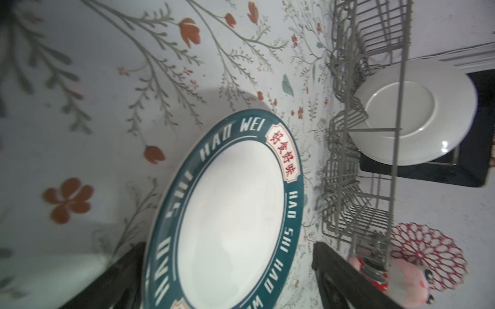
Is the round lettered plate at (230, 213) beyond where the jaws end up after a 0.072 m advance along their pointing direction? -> no
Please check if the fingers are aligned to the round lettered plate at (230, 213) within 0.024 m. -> yes
